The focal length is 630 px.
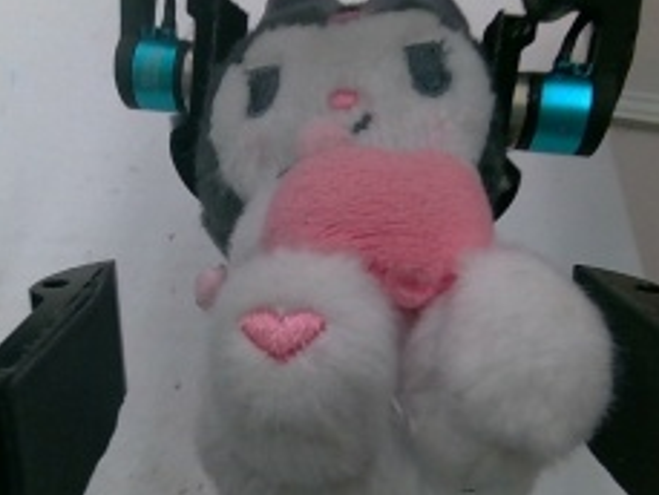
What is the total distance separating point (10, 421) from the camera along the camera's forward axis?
66 millimetres

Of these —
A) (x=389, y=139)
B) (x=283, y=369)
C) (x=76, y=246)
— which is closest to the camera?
(x=283, y=369)

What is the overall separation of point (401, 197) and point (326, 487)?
0.04 m

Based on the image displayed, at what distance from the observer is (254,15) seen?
1.177 feet

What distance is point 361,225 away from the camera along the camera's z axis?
0.244ft

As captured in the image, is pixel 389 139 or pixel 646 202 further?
pixel 646 202

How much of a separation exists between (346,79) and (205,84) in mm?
32

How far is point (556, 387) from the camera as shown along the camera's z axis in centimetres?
6.5

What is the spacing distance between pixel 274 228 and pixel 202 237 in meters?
0.20

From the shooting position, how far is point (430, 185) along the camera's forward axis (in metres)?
0.08

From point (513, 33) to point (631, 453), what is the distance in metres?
0.08

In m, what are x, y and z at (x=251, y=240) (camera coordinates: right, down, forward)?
(-0.010, -0.001, 0.079)

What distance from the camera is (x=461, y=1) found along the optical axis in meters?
0.37

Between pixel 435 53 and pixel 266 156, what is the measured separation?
33 mm

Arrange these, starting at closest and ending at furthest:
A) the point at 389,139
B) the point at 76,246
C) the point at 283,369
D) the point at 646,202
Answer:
the point at 283,369 < the point at 389,139 < the point at 76,246 < the point at 646,202

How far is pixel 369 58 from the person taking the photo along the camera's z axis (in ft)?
0.34

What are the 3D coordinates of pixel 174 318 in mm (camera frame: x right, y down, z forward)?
(-62, 28, 242)

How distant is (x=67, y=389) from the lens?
7.9 cm

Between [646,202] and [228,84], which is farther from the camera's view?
[646,202]

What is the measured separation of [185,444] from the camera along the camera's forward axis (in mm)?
214

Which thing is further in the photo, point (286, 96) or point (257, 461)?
point (286, 96)

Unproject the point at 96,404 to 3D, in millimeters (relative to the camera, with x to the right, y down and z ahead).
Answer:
(-35, 23, 90)

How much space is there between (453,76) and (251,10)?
0.946ft
